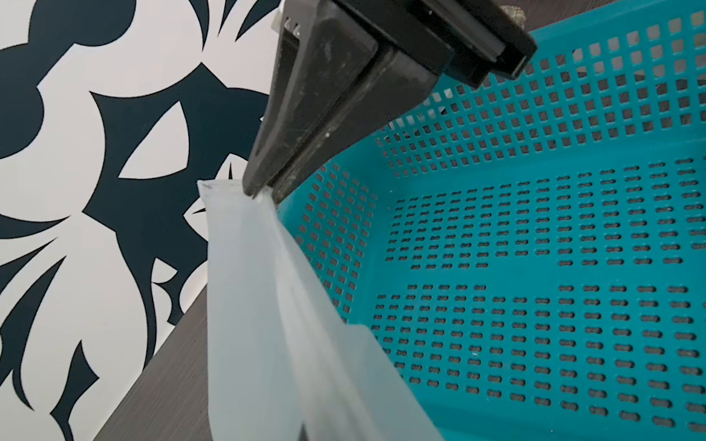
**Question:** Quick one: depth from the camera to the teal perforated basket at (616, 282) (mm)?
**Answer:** Approximately 286 mm.

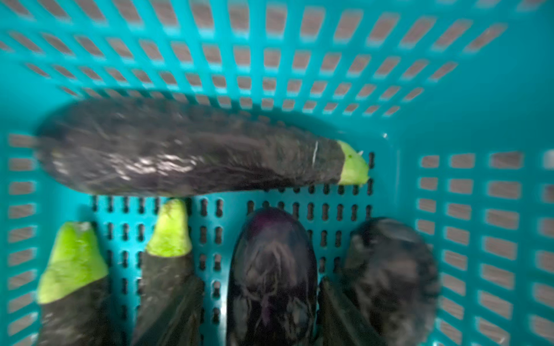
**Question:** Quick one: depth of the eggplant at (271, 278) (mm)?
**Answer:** Approximately 76 mm.

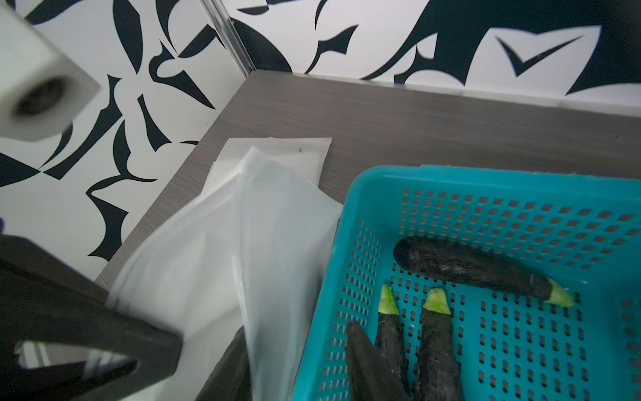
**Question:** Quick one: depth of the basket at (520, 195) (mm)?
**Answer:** Approximately 182 mm.

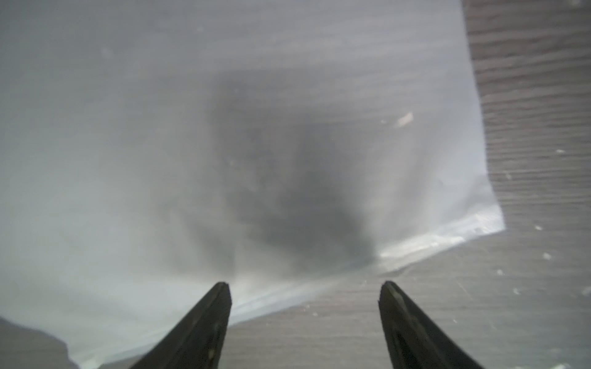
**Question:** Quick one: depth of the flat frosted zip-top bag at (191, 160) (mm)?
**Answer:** Approximately 86 mm.

